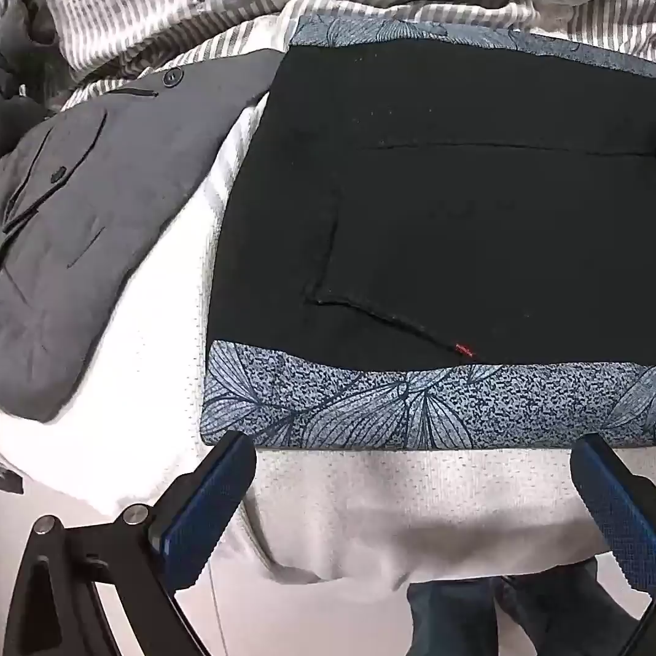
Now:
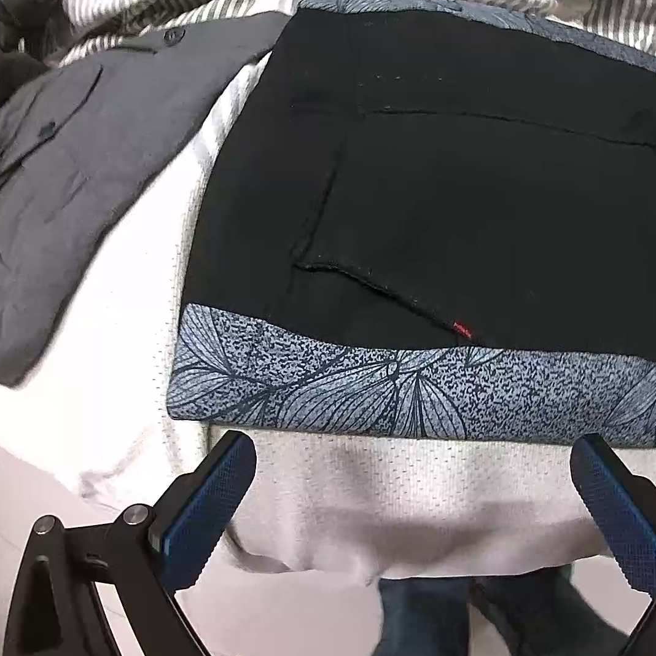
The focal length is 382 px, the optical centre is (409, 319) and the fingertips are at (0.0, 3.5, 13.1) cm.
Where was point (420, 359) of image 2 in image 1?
[427, 379]
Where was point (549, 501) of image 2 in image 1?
[557, 502]
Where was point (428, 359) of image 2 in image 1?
[434, 378]
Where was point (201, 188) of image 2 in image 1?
[215, 232]
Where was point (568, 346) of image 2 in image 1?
[563, 359]
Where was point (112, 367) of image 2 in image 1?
[144, 400]
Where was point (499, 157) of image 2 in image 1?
[490, 183]
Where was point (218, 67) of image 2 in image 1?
[219, 109]
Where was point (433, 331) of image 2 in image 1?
[438, 353]
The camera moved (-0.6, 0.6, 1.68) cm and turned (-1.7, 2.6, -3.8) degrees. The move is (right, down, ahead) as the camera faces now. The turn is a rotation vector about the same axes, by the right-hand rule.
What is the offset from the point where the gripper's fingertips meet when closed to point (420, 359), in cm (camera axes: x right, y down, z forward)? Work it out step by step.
Same point in image 1: (427, 379)
Lens distortion: small
With the camera's turn undone = (427, 379) rotated by (1.7, -2.6, 3.8) degrees = (406, 368)
Shift in x = 406 - 420 = -14 px
Pixels from centre = 406 - 409 = -3 px
Depth = (focal length * move right - pixels from centre * move ahead) / shift = (382 * (-0.6) - (-3) * 1.68) / (-14) = (-229.2 - (-5.04)) / (-14) = -224.16 / (-14) = 16.0 cm
Right of the camera = (x - centre x) * depth / focal length = (420 - 409) * 16.0 / 382 = 0.5 cm
Down from the camera = (y - centre y) * depth / focal length = (359 - 319) * 16.0 / 382 = 1.7 cm
Offset = (right, down, depth) - fingertips = (0.5, 1.7, 16.0) - (0.0, 3.5, 13.1) = (0.5, -1.8, 2.9) cm
Between the fingers? no
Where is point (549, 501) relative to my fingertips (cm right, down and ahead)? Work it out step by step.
Same point in image 1: (557, 502)
Lens distortion: noticeable, but triangulation still works here
With the camera's turn undone = (557, 502) rotated by (1.7, -2.6, 3.8) degrees = (524, 494)
Shift in x = 524 - 549 = -25 px
Pixels from centre = 524 - 409 = 115 px
Depth = (focal length * move right - pixels from centre * move ahead) / shift = (382 * (-0.6) - 115 * 1.68) / (-25) = (-229.2 - 193.2) / (-25) = -422.4 / (-25) = 16.9 cm
Right of the camera ~ 7.1 cm
Down from the camera ~ 9.3 cm
Offset = (right, down, depth) - fingertips = (7.1, 9.3, 16.9) - (0.0, 3.5, 13.1) = (7.1, 5.8, 3.8) cm
Between the fingers? no
